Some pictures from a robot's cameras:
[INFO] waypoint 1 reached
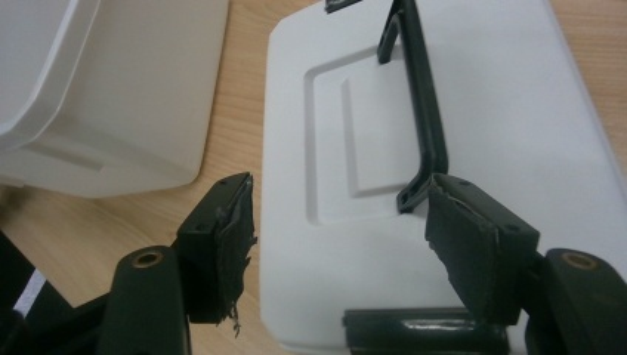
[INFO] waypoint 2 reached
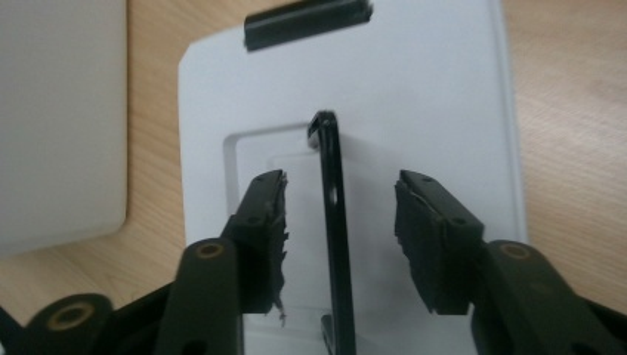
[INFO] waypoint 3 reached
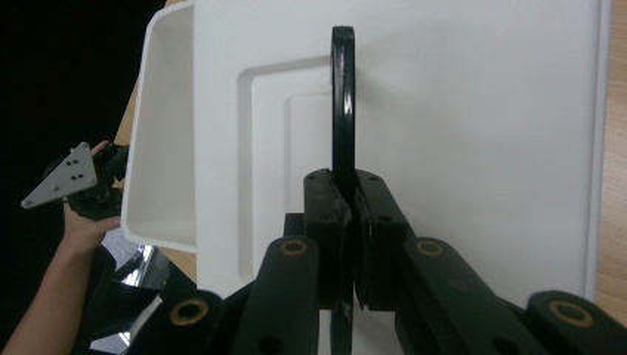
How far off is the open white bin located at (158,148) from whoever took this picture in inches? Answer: Approximately 14.0 inches.
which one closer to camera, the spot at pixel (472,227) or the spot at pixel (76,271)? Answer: The spot at pixel (472,227).
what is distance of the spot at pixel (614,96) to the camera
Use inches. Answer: Approximately 9.7 inches.
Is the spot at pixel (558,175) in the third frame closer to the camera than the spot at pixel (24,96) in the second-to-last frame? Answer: Yes.
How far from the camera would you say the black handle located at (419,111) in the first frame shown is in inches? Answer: Approximately 5.3 inches.
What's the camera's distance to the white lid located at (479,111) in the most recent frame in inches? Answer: Approximately 5.4 inches.
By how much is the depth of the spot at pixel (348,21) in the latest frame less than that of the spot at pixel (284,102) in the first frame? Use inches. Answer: 2.4 inches.
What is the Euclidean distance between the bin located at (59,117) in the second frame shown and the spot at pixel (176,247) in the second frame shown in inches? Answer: Approximately 4.3 inches.
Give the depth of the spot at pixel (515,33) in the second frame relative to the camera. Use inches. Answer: Approximately 6.0 inches.
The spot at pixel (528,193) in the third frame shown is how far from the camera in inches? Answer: Approximately 5.4 inches.
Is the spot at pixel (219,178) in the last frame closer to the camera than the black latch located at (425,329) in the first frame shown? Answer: No.
